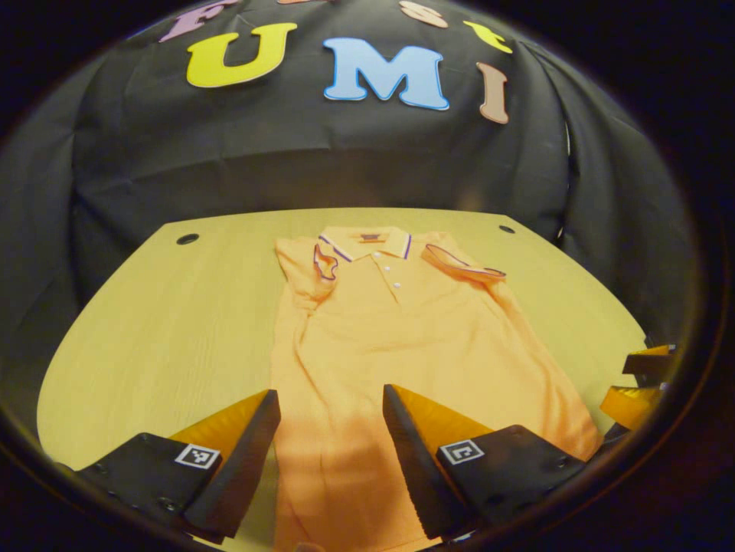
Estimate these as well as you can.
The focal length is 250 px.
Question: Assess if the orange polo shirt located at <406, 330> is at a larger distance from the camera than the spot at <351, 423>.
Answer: yes

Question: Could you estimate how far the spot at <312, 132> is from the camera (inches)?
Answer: 22.7 in

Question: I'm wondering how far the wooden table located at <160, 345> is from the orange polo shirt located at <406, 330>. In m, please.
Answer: 0.314 m

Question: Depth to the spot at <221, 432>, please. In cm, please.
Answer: 7.4 cm

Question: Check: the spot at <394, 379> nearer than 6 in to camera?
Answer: no

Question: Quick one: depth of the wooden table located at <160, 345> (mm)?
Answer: 211 mm

